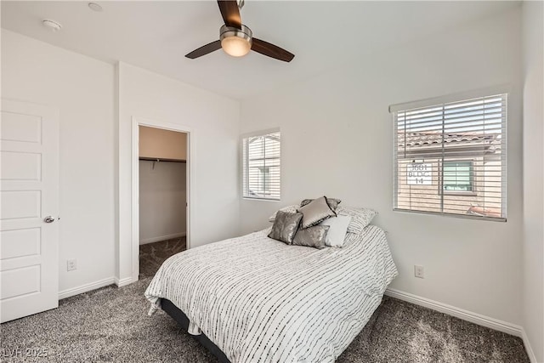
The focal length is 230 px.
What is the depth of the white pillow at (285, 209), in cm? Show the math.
Edge pixels: (268, 218), (299, 206)
Real size: about 43.4 cm
Size in the image = sqrt((299 - 268)^2 + (218 - 206)^2) = 33 px
Depth = focal length * real size / size in the image = 230 * 43.4 / 33 = 302.5 cm
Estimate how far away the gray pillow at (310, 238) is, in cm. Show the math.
Edge pixels: (294, 237), (325, 237)
Real size: about 32.3 cm
Size in the image = 325 - 294 = 31 px
Depth = focal length * real size / size in the image = 230 * 32.3 / 31 = 239.6 cm
